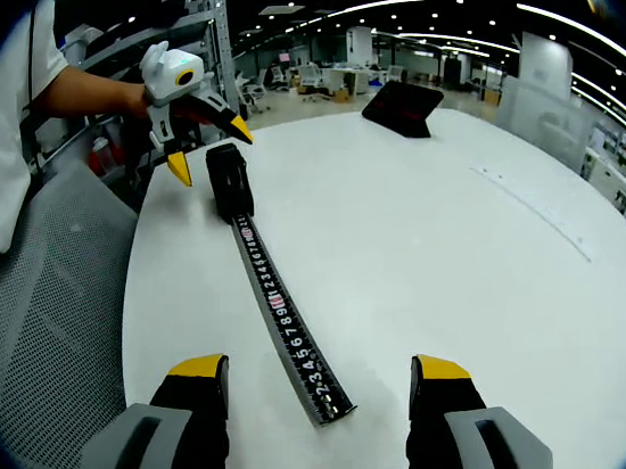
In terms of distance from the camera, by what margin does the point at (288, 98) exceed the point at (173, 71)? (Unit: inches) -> 164 inches.
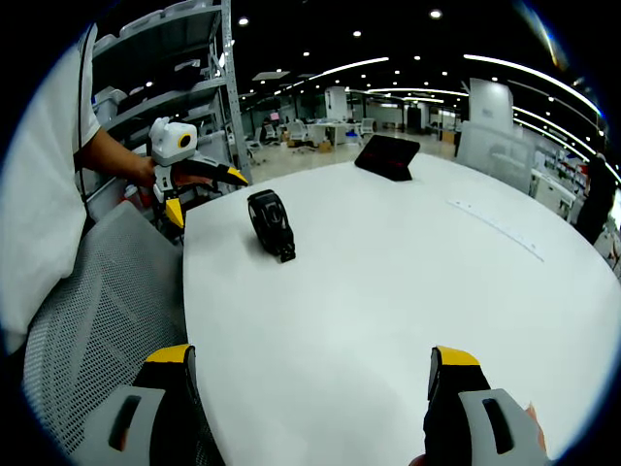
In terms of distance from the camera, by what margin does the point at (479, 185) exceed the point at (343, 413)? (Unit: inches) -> 15 inches.
